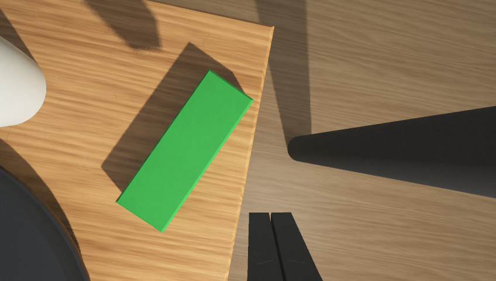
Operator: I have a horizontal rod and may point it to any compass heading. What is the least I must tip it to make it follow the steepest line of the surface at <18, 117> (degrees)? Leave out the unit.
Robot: 82
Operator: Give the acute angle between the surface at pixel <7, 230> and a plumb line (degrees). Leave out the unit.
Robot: 90
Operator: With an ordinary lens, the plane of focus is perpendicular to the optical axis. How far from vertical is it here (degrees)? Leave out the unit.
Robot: 85
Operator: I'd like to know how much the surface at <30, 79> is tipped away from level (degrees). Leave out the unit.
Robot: 83
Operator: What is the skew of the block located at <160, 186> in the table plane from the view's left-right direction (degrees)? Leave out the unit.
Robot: 56
